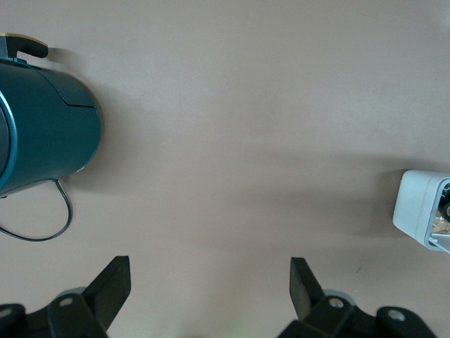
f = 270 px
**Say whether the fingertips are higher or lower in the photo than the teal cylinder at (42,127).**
lower

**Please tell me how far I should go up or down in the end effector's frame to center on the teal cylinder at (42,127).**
up 10.8 cm

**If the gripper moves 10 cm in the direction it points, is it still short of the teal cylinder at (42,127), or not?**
yes

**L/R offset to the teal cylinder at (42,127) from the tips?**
left 26.8 cm

